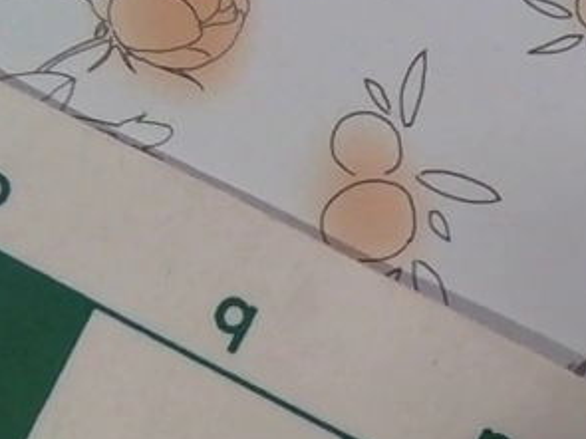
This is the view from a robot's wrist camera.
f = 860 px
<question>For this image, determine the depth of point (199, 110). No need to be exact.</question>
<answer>12 centimeters</answer>
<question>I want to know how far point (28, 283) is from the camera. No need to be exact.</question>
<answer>12 centimeters</answer>
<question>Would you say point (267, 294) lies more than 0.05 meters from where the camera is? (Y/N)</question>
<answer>Y</answer>
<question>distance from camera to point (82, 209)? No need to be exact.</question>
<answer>12 centimeters</answer>
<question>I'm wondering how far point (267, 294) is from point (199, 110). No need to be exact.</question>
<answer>3 centimeters</answer>
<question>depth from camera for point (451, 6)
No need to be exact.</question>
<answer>12 centimeters</answer>
